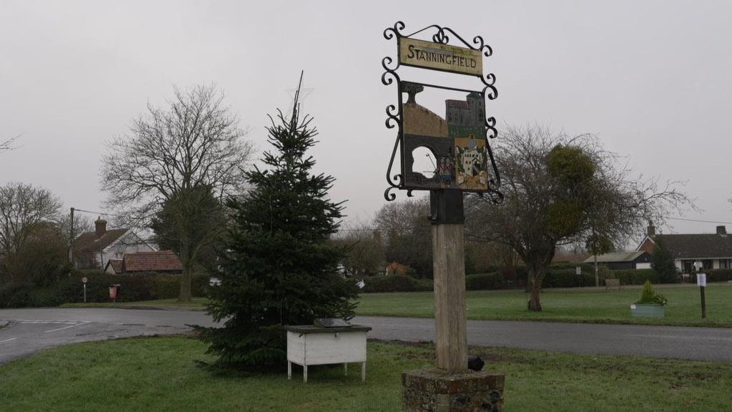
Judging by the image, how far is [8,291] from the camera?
45.9 metres

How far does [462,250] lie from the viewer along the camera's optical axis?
634 cm

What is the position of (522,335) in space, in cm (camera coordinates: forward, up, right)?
(1752, -343, 415)

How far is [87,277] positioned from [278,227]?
40051mm

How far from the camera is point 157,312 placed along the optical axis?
3297cm

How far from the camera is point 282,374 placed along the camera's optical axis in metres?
11.0

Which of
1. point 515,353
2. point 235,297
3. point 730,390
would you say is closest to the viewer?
point 730,390

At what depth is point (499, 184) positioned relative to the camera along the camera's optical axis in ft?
22.0

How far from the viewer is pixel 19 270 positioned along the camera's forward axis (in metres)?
46.5

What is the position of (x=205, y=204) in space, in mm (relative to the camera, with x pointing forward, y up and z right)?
(40500, 110, -9867)

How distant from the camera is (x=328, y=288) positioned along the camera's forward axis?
1124 cm

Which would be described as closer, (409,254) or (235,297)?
(235,297)

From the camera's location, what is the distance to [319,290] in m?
11.1

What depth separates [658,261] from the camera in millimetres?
61750

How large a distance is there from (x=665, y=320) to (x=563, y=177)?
247 inches

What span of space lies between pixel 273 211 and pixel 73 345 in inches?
330

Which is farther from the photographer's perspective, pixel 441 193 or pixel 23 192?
pixel 23 192

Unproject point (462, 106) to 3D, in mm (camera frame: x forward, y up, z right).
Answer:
(6551, 985, 963)

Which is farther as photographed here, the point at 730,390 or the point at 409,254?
the point at 409,254

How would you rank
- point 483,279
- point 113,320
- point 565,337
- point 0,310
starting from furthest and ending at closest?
point 483,279
point 0,310
point 113,320
point 565,337

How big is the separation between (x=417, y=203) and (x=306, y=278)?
60.3 metres

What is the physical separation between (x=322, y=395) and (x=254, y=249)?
9.89 ft

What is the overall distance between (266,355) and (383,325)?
1210 centimetres
